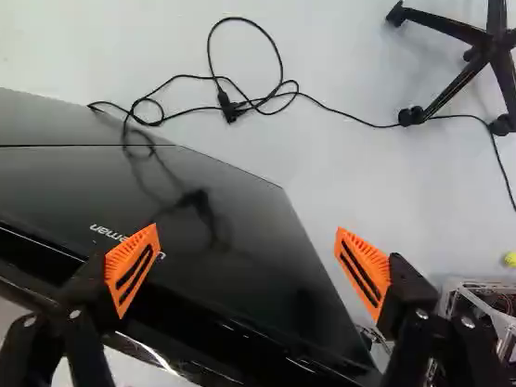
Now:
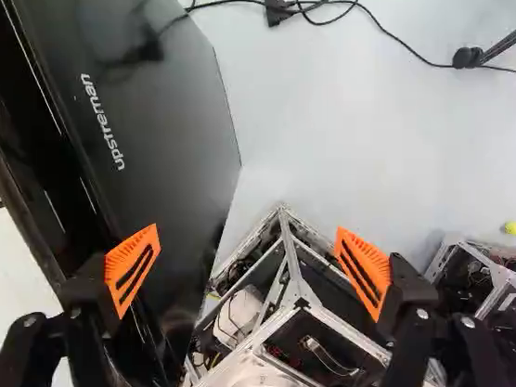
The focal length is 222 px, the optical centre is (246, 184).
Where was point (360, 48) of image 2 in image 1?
[311, 126]
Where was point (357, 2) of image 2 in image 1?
[298, 92]
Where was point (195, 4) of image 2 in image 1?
[164, 117]
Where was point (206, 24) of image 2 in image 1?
[176, 131]
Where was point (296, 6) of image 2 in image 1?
[248, 105]
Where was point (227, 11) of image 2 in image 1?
[191, 118]
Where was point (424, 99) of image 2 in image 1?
[382, 157]
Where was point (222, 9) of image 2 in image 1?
[185, 117]
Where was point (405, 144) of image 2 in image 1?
[376, 198]
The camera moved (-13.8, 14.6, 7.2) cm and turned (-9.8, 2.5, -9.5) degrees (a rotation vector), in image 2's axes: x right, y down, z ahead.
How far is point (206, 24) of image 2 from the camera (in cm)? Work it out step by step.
In image 1: (176, 131)
Lens distortion: small
Without the rotation = (176, 131) rotated by (9.8, -2.5, 9.5) degrees = (174, 75)
Parallax in y = 75 - 24 = 51 px
Pixels from centre = 75 - 184 = -109 px
Depth = (focal length * move down - pixels from centre * move ahead) / parallax = (222 * 14.6 - (-109) * 7.2) / 51 = (3241.2 - (-784.8)) / 51 = 4026 / 51 = 78.9 cm
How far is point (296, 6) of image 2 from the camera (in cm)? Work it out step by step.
In image 1: (248, 105)
Lens distortion: small
Without the rotation = (248, 105) rotated by (9.8, -2.5, 9.5) degrees = (255, 60)
Parallax in y = 60 - 6 = 54 px
Pixels from centre = 60 - 184 = -124 px
Depth = (focal length * move down - pixels from centre * move ahead) / parallax = (222 * 14.6 - (-124) * 7.2) / 54 = (3241.2 - (-892.8)) / 54 = 4134 / 54 = 76.6 cm
